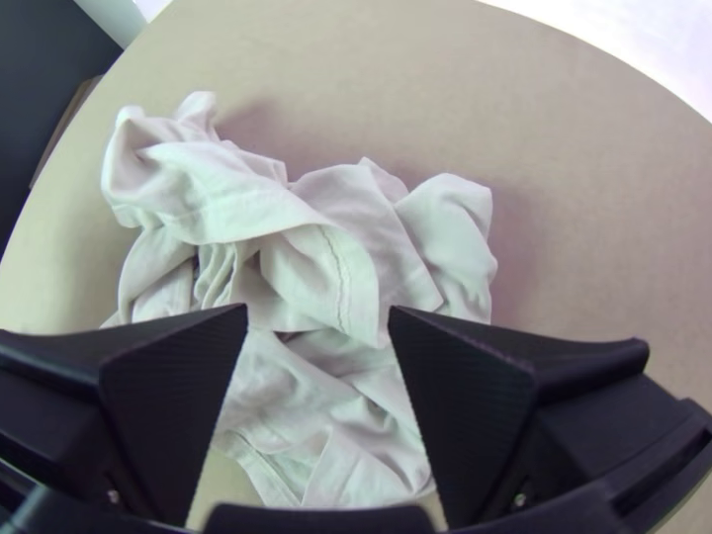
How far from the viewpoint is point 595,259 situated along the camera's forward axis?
7.28 inches

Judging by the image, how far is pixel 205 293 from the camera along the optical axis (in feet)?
0.600

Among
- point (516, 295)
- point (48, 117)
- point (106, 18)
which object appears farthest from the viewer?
point (48, 117)

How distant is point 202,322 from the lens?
72 mm

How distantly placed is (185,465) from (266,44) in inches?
14.20

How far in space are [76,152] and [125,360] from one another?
48.8 cm

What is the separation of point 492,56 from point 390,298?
224 mm

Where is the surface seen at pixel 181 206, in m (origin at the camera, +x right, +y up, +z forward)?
(-0.095, 0.032, 0.166)

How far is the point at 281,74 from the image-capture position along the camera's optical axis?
0.893 ft

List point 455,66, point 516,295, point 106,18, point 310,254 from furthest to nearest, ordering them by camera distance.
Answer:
point 106,18, point 455,66, point 516,295, point 310,254

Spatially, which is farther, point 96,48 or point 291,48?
point 96,48

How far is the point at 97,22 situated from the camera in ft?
2.569

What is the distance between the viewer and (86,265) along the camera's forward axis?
27.9 centimetres

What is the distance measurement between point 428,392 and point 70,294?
1.256ft

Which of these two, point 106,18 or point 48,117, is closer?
point 106,18

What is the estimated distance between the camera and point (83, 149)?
332 mm

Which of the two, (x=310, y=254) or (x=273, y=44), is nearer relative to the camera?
(x=310, y=254)

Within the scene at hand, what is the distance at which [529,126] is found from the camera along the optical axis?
0.698 ft

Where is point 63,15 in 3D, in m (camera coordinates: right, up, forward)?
(-1.128, 0.956, 0.657)

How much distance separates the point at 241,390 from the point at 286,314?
4.9cm

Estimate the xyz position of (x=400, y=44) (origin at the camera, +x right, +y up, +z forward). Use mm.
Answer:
(45, 195, 253)

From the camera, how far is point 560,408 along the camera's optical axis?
4.4cm

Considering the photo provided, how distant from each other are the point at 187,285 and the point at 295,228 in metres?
0.087
